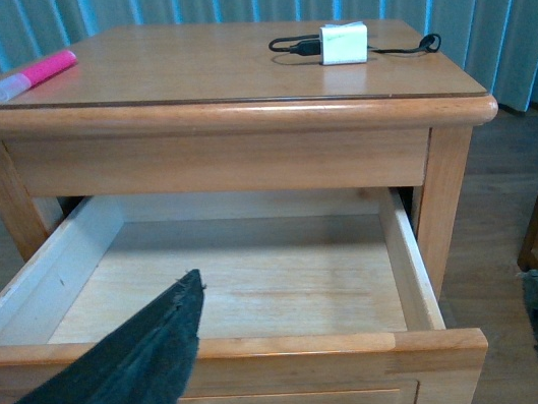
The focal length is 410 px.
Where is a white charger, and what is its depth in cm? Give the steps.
Position in the image: (344, 43)
Edge pixels: (321, 45), (366, 41)
Apparent size = √((366 - 321)² + (45 - 41)²) = 45 px
True size ≈ 4.8 cm
Distance from the camera = focal length · true size / apparent size = 410 · 4.8 / 45 = 43.7 cm
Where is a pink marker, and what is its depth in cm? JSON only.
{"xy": [59, 62], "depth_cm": 42.3}
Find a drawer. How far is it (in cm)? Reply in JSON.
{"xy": [361, 316], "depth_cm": 38.9}
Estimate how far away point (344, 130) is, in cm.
35.2
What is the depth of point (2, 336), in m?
0.311
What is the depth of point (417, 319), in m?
0.335
